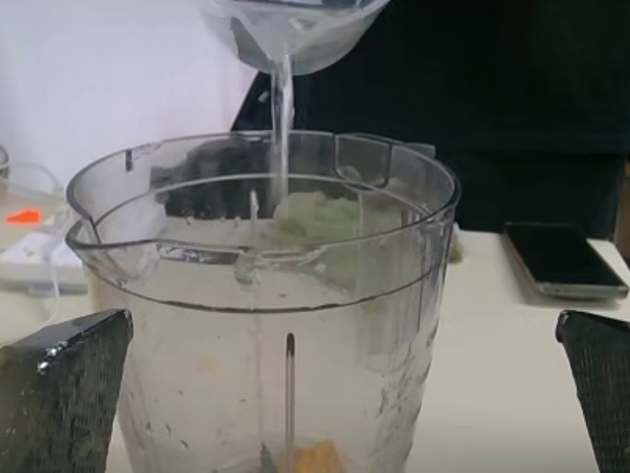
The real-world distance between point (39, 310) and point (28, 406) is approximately 18 inches.
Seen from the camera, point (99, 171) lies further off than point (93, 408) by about 6 inches.
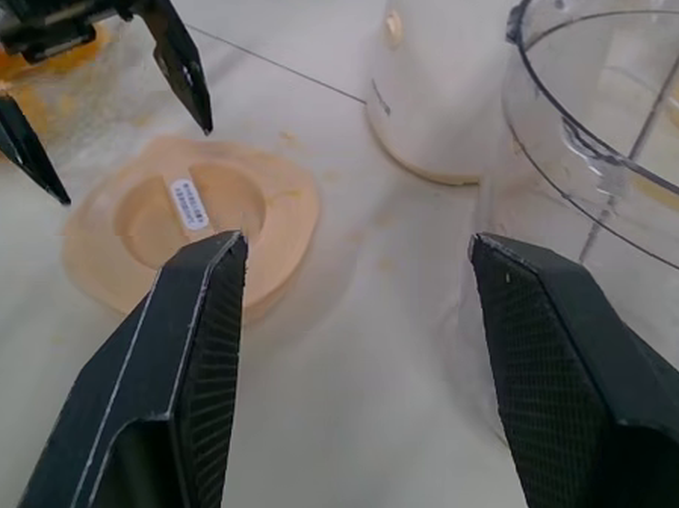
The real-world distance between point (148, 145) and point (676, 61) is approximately 11 inches.
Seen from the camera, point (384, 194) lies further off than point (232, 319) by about 11 inches.
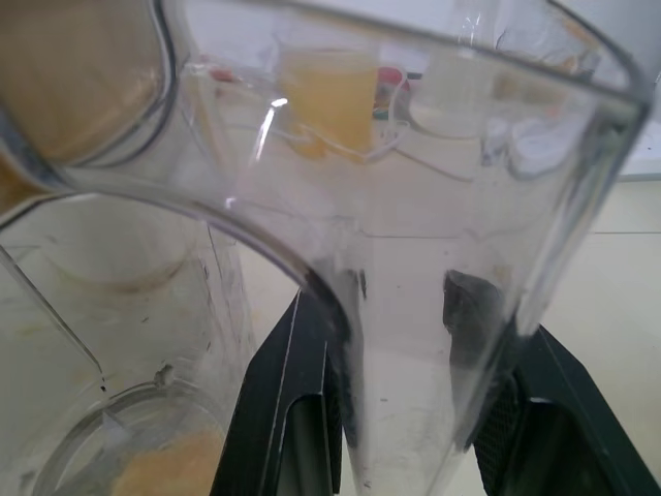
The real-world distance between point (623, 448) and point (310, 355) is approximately 2 inches.
